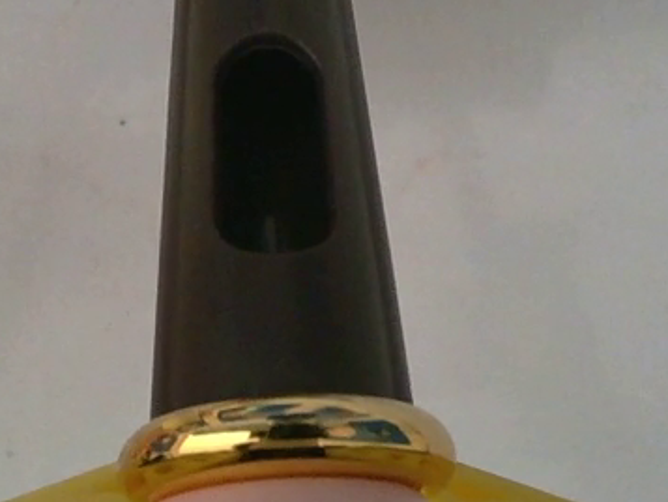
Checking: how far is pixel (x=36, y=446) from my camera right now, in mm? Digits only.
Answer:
311
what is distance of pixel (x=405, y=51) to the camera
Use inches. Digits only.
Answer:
10.6
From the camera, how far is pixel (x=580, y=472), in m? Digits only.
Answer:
0.256
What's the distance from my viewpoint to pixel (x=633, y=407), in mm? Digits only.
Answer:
252
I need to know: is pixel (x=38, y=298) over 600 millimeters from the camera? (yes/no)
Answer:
no
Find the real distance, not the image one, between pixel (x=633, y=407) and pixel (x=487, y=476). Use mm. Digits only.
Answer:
187
